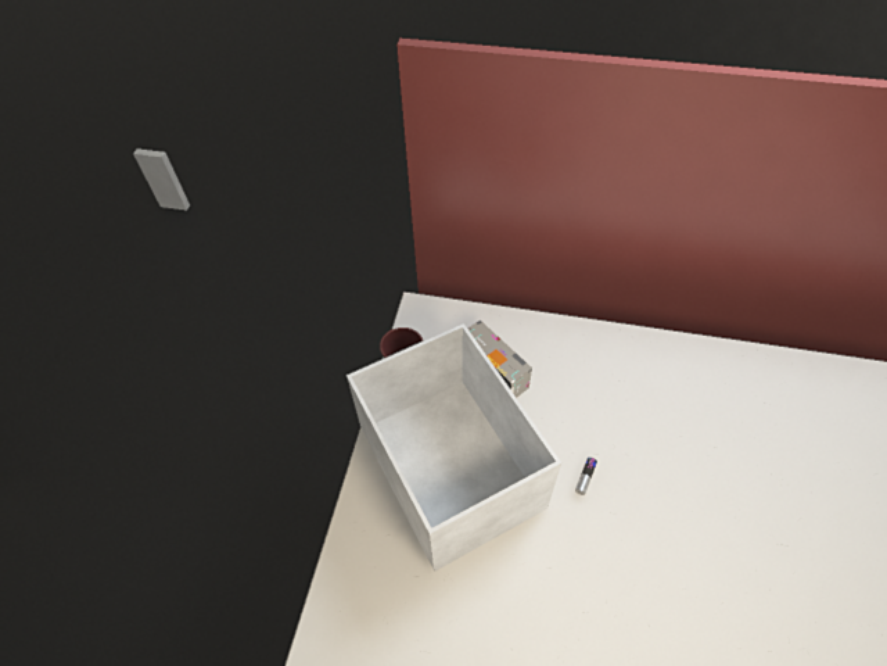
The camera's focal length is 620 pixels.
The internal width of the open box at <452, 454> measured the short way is 20.1 cm.
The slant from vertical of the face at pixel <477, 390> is 1 deg.
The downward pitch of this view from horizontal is 54 deg.
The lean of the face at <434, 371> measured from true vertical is 0 deg.
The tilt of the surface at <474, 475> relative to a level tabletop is 0 deg.
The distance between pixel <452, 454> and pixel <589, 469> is 23.4 cm.
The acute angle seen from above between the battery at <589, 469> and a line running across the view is 64 deg.
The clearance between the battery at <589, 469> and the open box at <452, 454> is 5.4 cm.
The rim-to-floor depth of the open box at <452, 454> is 17.2 cm.
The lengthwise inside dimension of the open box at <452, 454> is 27.4 cm.
